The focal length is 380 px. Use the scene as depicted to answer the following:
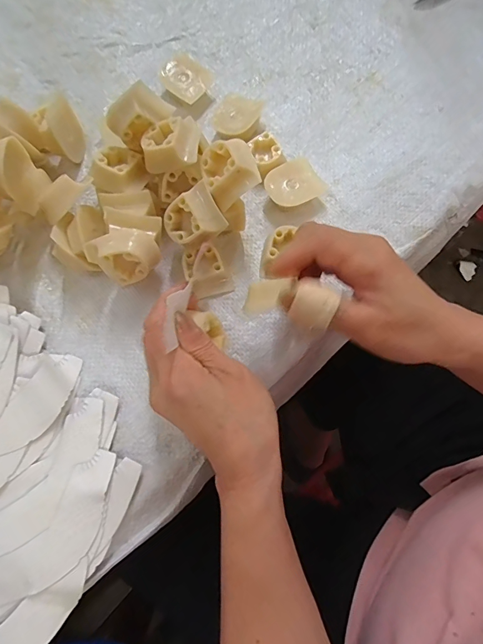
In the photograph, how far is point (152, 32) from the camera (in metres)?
0.375

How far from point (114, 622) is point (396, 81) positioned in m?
0.715

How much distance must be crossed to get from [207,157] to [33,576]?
30.3 centimetres

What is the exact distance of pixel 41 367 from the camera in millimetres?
277

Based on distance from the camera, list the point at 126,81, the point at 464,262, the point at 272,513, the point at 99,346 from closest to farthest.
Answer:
1. the point at 272,513
2. the point at 99,346
3. the point at 126,81
4. the point at 464,262

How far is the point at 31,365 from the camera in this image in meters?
0.276

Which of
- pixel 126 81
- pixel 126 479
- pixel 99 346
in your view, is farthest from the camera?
pixel 126 81

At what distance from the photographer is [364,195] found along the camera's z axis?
0.325 m

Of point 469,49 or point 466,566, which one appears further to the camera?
point 469,49

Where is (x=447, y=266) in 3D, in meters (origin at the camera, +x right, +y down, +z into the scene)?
(0.573, -0.155, 1.067)

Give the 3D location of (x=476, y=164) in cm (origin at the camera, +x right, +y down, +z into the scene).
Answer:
(20.0, -13.4, 32.6)

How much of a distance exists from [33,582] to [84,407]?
112 mm

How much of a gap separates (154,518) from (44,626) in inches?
3.52

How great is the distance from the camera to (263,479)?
0.222 metres

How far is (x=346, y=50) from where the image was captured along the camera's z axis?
365 mm

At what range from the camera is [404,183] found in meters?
0.327

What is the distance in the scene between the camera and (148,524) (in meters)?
0.274

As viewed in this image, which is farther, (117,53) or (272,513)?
(117,53)

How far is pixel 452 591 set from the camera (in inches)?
9.17

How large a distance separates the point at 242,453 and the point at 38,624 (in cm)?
18.0

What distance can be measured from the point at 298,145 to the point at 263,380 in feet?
0.689

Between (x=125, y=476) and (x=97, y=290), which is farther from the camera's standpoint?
(x=97, y=290)

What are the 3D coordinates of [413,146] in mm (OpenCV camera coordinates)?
(150, -153, 334)
